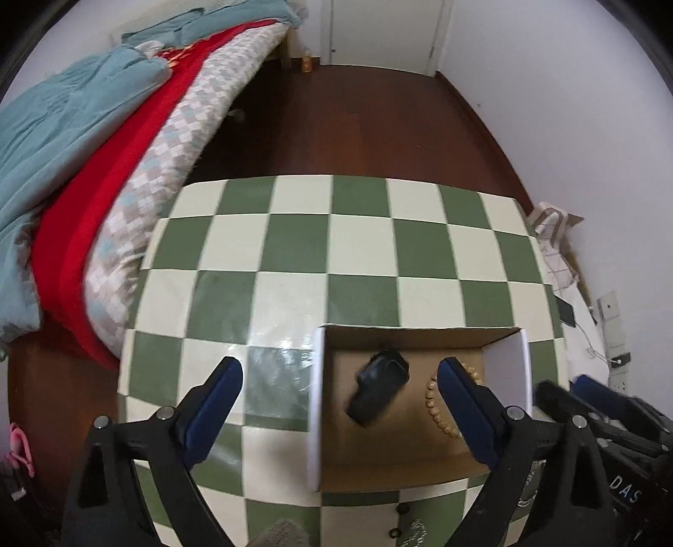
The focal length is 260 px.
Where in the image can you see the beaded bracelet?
(437, 406)

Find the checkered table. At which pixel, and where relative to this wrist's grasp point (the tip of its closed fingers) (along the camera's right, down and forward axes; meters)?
(362, 248), offset (0.027, -0.076, 0.157)

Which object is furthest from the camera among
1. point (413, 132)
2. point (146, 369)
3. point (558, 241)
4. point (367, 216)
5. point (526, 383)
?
point (413, 132)

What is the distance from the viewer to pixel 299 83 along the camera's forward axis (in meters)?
1.311

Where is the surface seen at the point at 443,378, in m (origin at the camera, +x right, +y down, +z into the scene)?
(0.047, 0.041, 0.104)

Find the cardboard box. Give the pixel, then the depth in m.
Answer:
(420, 463), 0.193 m

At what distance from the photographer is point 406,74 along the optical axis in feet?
4.876

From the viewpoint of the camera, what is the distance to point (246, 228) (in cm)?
29.2

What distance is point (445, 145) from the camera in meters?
1.080

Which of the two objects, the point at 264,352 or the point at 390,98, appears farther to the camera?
the point at 390,98

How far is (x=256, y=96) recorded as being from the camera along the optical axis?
4.005 ft

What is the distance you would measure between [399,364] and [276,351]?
4.57 inches

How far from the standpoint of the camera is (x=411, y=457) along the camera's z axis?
202mm

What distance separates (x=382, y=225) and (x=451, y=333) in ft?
0.525

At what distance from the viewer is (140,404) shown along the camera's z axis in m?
0.201

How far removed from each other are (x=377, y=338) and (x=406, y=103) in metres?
1.586

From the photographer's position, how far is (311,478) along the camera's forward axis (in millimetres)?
135

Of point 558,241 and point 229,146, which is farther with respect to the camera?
point 229,146

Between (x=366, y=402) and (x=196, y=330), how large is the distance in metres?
0.186

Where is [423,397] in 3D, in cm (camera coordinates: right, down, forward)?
(8.2, 10.8, 22.5)
